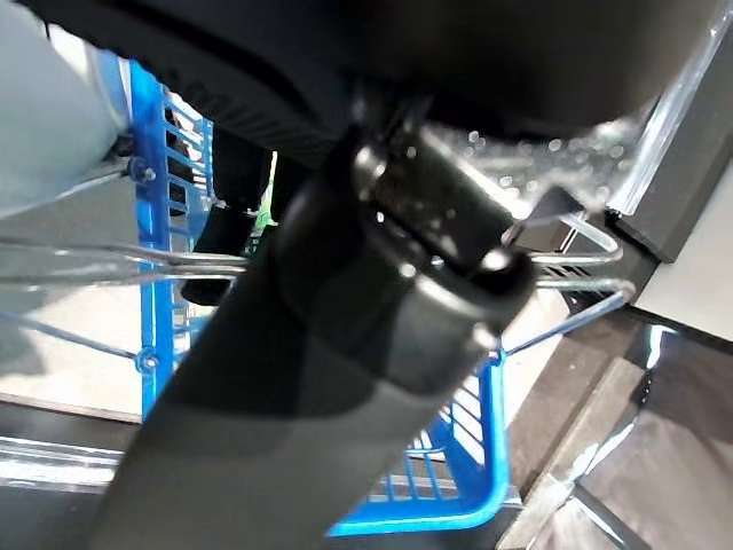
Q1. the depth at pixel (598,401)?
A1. 85.9 centimeters

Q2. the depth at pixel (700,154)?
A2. 66.1 centimeters

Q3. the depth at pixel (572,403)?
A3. 88.5 centimeters

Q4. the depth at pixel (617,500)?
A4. 86.4 centimeters

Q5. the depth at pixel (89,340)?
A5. 52.7 centimeters

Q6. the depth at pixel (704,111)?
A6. 63.0 centimeters

